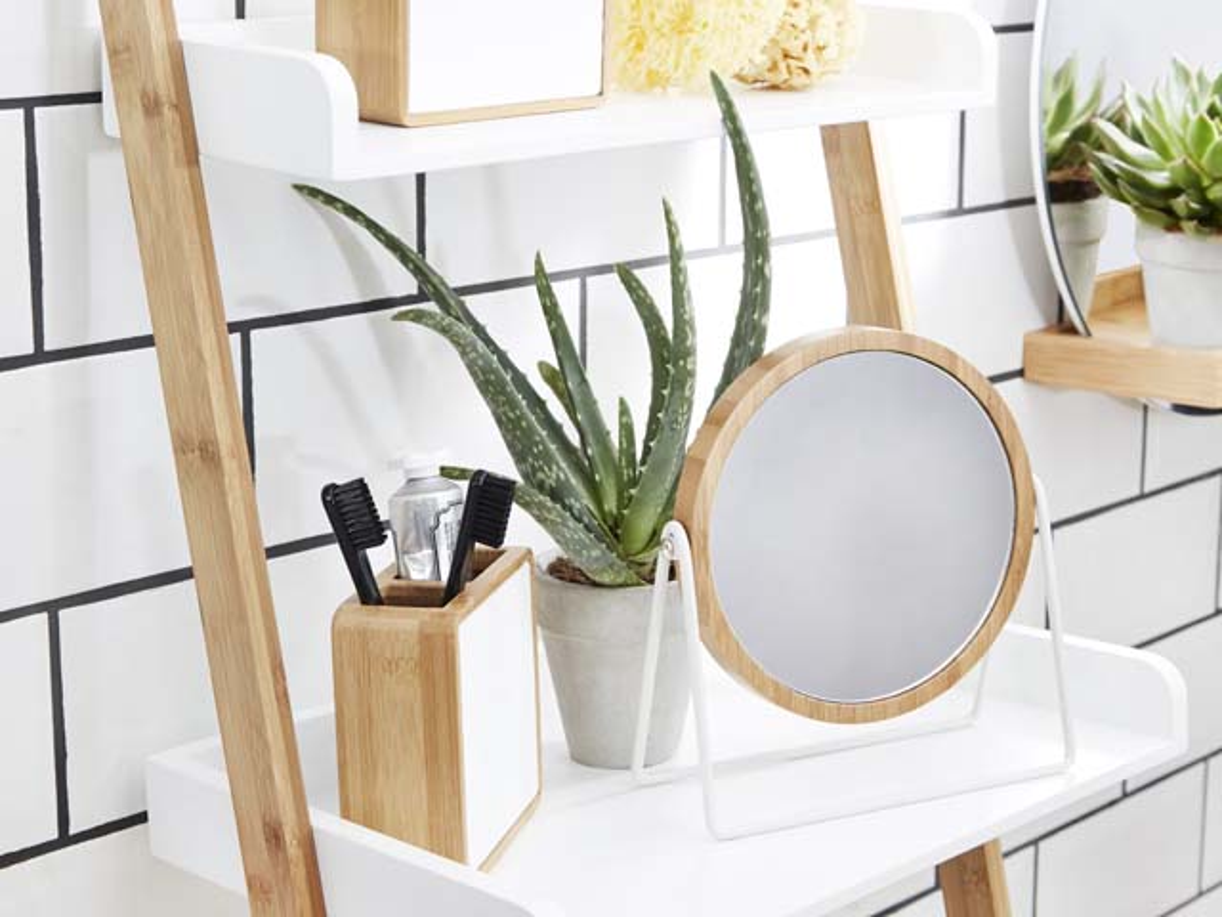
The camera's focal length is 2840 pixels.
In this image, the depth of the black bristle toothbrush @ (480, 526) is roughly 125.7 cm.
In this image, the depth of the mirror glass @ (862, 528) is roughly 136.5 cm.
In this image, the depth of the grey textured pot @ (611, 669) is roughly 137.4 cm.
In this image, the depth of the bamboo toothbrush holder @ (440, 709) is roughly 122.6 cm.
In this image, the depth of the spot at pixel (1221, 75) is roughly 176.3 cm.
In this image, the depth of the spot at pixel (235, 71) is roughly 117.4 cm.
